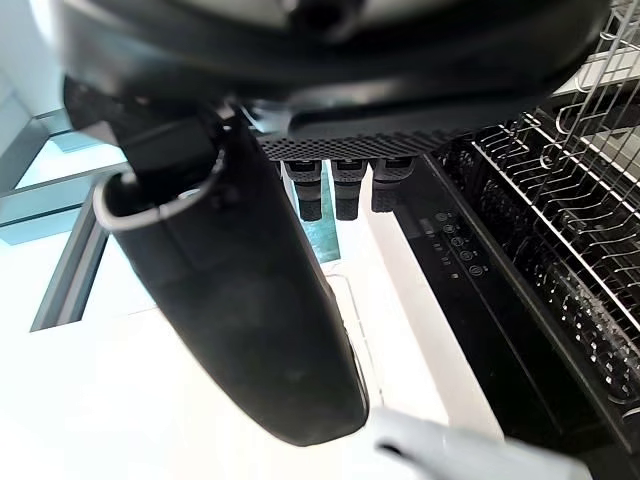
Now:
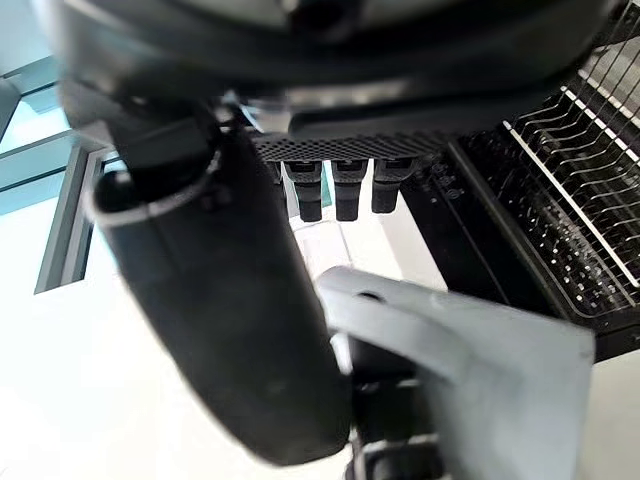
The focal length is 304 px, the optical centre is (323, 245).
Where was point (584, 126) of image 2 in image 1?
[600, 193]
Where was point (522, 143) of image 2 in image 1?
[537, 207]
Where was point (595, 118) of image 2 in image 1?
[611, 185]
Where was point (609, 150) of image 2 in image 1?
[629, 219]
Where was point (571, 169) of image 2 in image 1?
[590, 237]
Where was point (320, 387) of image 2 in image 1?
on the gripper
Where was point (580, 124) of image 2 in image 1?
[596, 191]
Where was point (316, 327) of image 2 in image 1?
on the gripper
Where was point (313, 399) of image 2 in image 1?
on the gripper
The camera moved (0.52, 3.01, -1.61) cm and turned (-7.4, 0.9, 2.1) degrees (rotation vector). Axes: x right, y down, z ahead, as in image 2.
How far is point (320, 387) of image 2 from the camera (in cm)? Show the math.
In image 1: it moves with the camera, so can't triangulate
Estimated depth ≈ 6.9 cm
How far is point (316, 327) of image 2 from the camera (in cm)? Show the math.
In image 1: it moves with the camera, so can't triangulate
Estimated depth ≈ 6.5 cm
